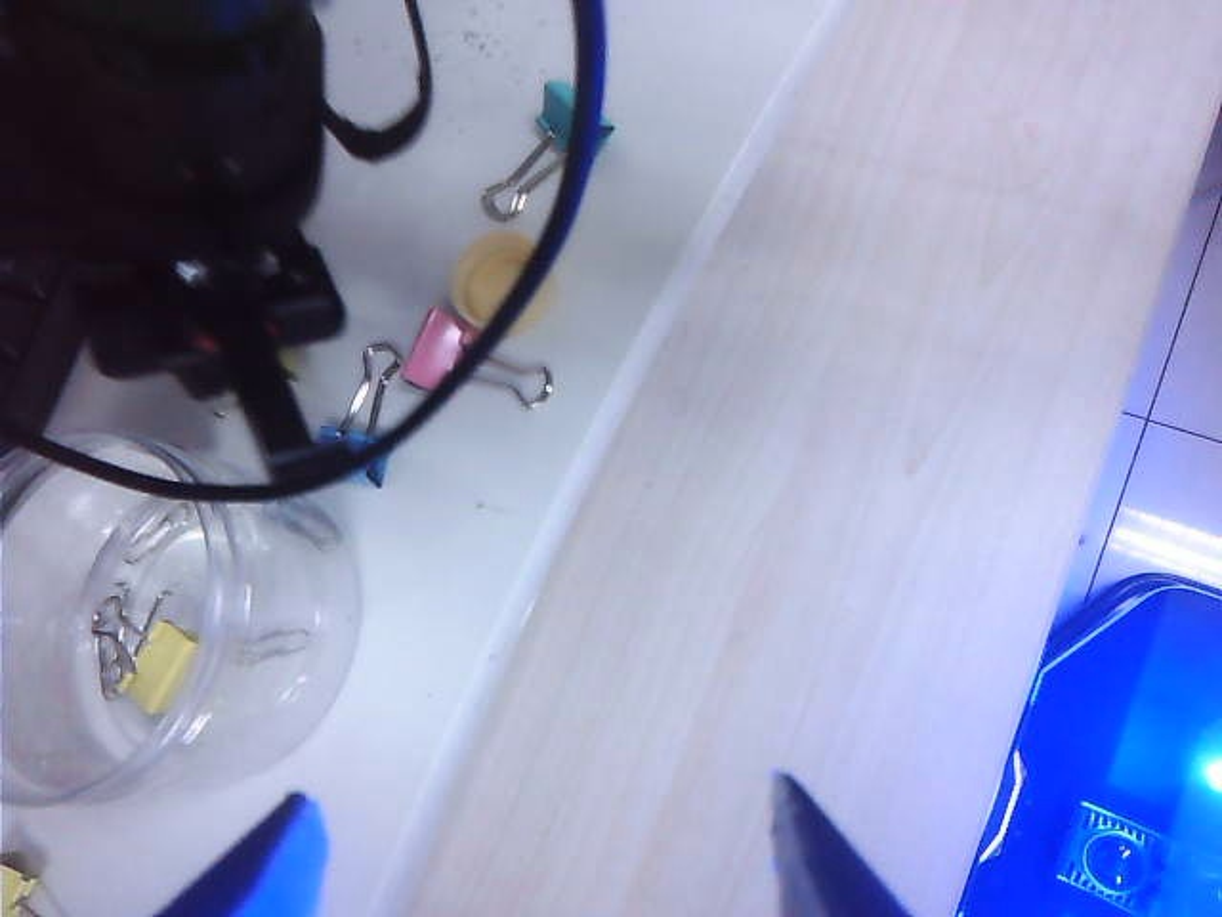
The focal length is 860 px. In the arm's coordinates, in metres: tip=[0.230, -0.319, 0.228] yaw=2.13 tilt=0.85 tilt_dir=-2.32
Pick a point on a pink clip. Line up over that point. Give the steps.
Pink clip: at (443, 339)
Where the gripper would land: (777, 765)
Gap right in the image: about -0.097 m
Gap up in the image: about 0.131 m
Image right, in the arm's axes = (cos(yaw), sin(yaw)) = (cos(2.13), sin(2.13)) = (-0.531, 0.848)
Image up, in the arm's axes = (-sin(yaw), cos(yaw)) = (-0.848, -0.531)
Move = gap right * image right + gap up * image up = -0.097 * (-0.531, 0.848) + 0.131 * (-0.848, -0.531) = (-0.060, -0.152) m
New position = tip + move = (0.230, -0.319) + (-0.060, -0.152) = (0.170, -0.471) m
Length of the move = sqrt((-0.060)^2 + (-0.152)^2) = 0.163 m
Already lined up (within 0.02 m)? 0.163 >= 0.02, so no
